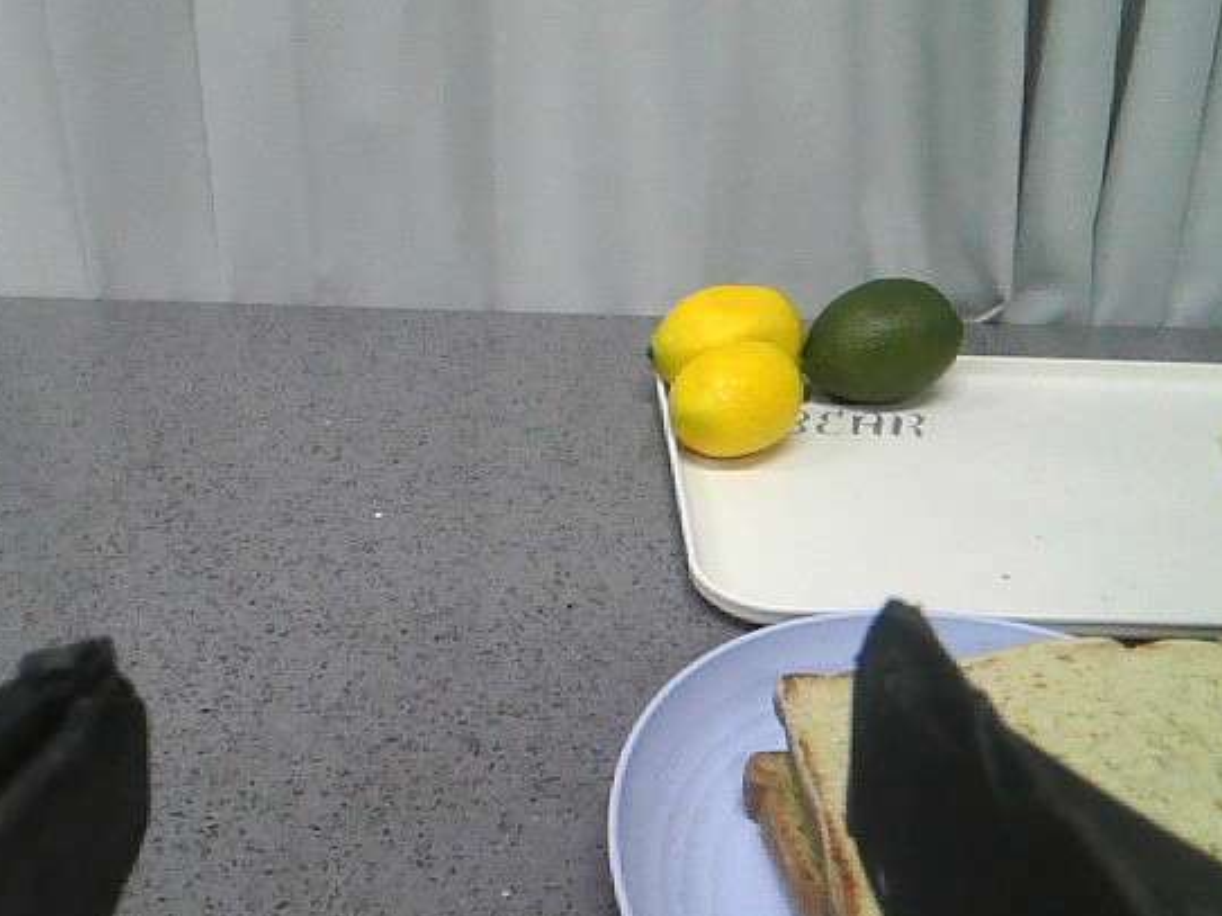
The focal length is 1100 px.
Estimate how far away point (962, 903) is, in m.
0.09
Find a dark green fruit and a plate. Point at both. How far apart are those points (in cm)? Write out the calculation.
Dark green fruit: pixel (885, 338), depth ~ 58.6 cm
Plate: pixel (705, 851), depth ~ 33.1 cm
Difference across the image ~ 23.2 cm
Depth difference = 58.6 - 33.1 = 25.5 cm
Total distance = sqrt(difference across the image**2 + depth difference**2) = sqrt(23.2**2 + 25.5**2) = 34.5 cm
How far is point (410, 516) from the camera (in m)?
0.51
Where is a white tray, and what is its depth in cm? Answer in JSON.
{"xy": [1020, 478], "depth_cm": 54.7}
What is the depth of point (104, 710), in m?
0.09
